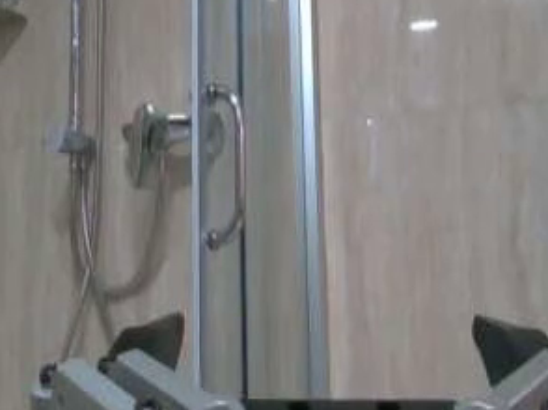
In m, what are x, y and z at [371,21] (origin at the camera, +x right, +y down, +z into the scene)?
(0.180, -0.254, 1.089)

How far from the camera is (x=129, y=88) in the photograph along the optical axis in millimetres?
1187

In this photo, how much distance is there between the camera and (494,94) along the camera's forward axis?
1025 millimetres

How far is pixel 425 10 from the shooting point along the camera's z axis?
1.062 metres

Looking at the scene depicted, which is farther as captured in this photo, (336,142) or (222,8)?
(336,142)

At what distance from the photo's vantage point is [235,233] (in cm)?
71.5

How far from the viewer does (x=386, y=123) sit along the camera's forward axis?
1074mm

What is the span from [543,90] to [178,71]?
66.5 cm

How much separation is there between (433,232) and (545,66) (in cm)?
28.7

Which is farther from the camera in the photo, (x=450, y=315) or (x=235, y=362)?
(x=450, y=315)

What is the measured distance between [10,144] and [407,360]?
2.801 ft

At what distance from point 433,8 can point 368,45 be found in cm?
12.7

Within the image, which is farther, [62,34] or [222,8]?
[62,34]

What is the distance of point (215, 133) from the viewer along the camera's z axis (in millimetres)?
696

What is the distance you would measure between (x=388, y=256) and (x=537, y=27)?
1.293ft

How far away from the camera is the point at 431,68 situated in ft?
3.463

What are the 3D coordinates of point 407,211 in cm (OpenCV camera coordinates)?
(23.4, 0.7, 105.6)

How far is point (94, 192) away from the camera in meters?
1.196

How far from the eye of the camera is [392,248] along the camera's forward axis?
3.475 ft

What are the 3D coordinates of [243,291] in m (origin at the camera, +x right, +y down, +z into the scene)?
(-0.036, 0.075, 0.724)

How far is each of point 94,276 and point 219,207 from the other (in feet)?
1.865
